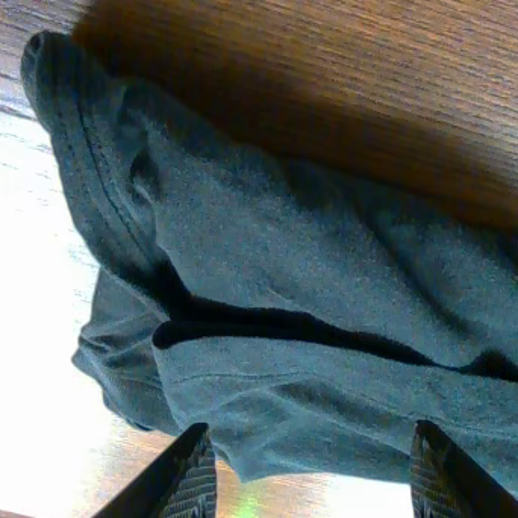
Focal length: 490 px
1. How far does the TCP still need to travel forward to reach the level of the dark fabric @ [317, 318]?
7.2 centimetres
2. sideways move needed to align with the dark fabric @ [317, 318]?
right by 0.1 centimetres
